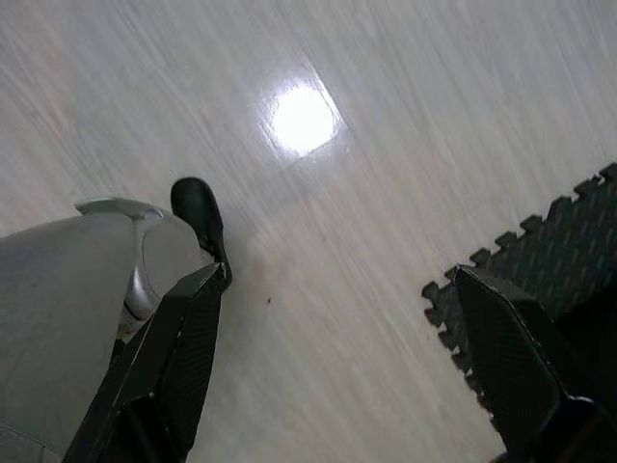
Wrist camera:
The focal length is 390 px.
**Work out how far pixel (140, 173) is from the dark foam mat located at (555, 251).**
655 mm.

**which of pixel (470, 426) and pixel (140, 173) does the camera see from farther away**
Pixel (470, 426).

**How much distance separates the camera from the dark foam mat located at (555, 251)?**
619 mm.

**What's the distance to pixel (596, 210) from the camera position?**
615 mm.

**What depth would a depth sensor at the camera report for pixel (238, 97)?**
584 mm.

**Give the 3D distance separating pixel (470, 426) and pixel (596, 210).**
416 mm.

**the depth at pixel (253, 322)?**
627 mm.

